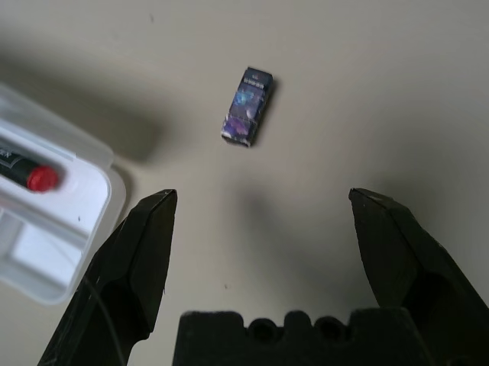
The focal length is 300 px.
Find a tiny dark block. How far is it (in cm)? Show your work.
Position in the image: (248, 105)
Endpoints: (234, 143), (260, 70)
Size in the image = √((260 − 234)² + (143 − 70)²) = 77 px
True size ≈ 4.2 cm
Distance = focal length × true size / size in the image = 300 × 4.2 / 77 = 16.4 cm
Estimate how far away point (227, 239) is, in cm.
17.2
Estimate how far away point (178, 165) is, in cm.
18.1
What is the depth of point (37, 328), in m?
0.185
